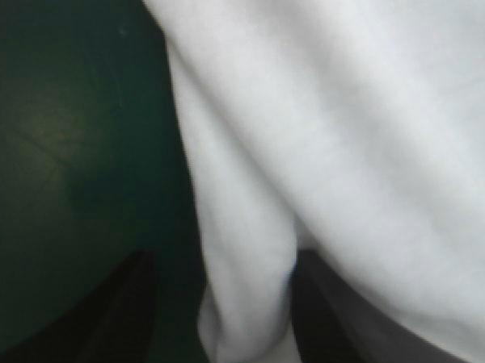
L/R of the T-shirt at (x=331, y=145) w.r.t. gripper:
right
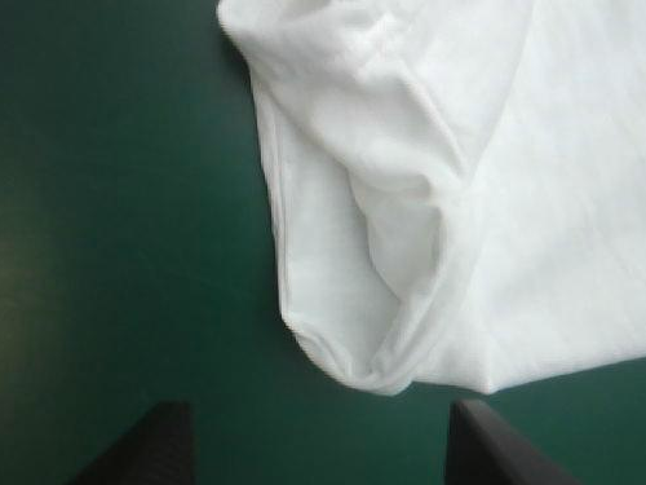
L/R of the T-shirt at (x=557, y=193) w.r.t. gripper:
right
